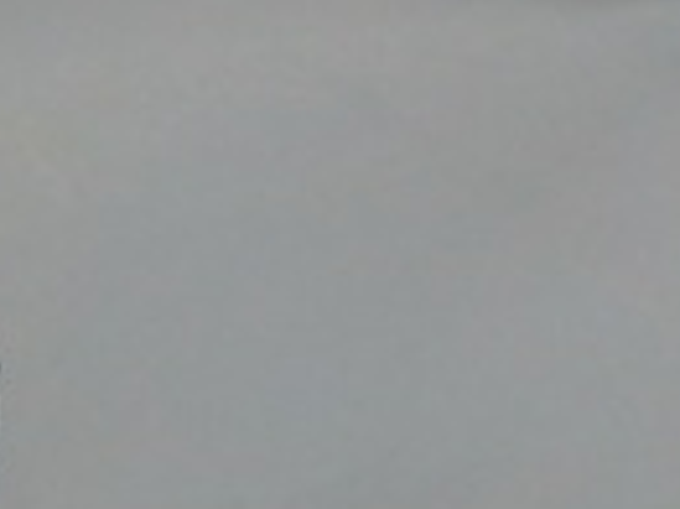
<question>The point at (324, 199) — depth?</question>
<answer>24.0cm</answer>
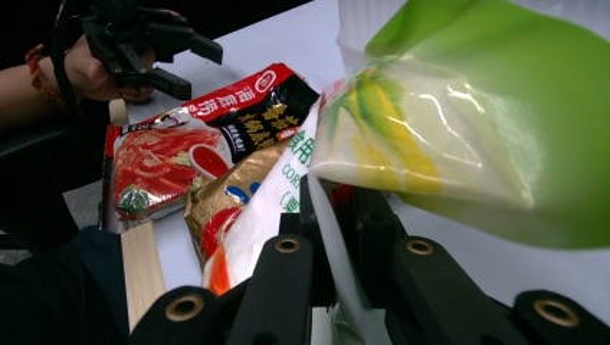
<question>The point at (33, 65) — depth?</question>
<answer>36.5cm</answer>
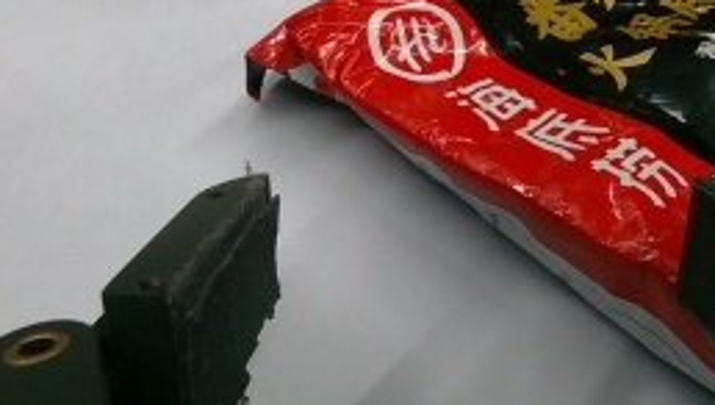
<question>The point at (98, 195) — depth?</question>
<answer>17.4cm</answer>
